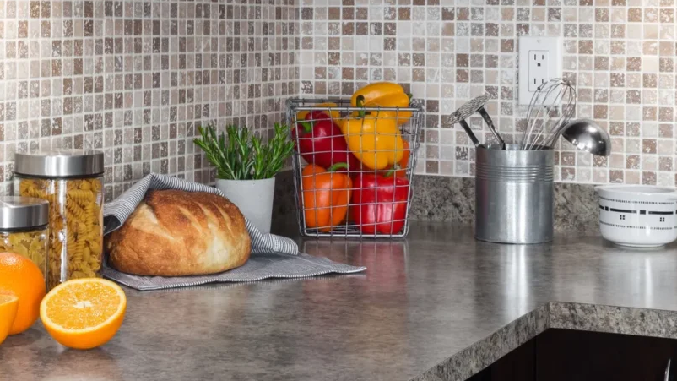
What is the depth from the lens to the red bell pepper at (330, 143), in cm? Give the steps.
Edges: (299, 113), (358, 166)
Actual size parallel to the image plane ≈ 15.3 cm
Apparent size = sqrt((358 - 299)^2 + (166 - 113)^2) = 79 px
Focal length ≈ 1270 px
Distance from the camera = focal length * actual size / apparent size = 1270 * 15.3 / 79 = 246.0 cm
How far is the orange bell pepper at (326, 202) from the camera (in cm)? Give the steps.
Edges: (323, 168), (323, 232)
Actual size parallel to the image plane ≈ 12.3 cm
Apparent size = 232 - 168 = 64 px
Distance from the camera = focal length * actual size / apparent size = 1270 * 12.3 / 64 = 244.1 cm
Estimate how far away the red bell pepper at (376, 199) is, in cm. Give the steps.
Edges: (379, 172), (379, 234)
Actual size parallel to the image plane ≈ 11.9 cm
Apparent size = 234 - 172 = 62 px
Distance from the camera = focal length * actual size / apparent size = 1270 * 11.9 / 62 = 243.8 cm
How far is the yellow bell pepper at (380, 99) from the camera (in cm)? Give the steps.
Edges: (352, 94), (410, 116)
Actual size parallel to the image plane ≈ 12.1 cm
Apparent size = sqrt((410 - 352)^2 + (116 - 94)^2) = 62 px
Distance from the camera = focal length * actual size / apparent size = 1270 * 12.1 / 62 = 247.9 cm
